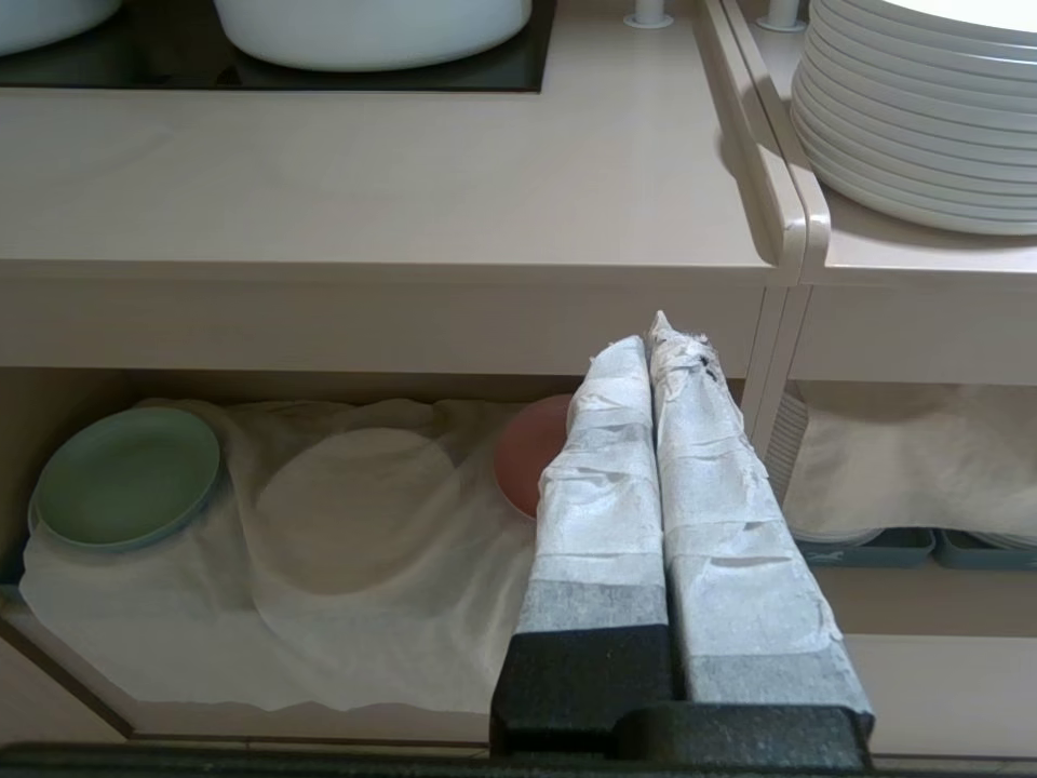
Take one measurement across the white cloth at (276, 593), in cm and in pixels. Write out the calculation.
Physical size ≈ 38.1 cm
Edge pixels: (275, 708), (278, 403)
Size in pixels = √((278 − 275)² + (708 − 403)²) = 305 px
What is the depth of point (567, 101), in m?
0.592
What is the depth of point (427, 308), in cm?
45.2
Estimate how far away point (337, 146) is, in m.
0.530
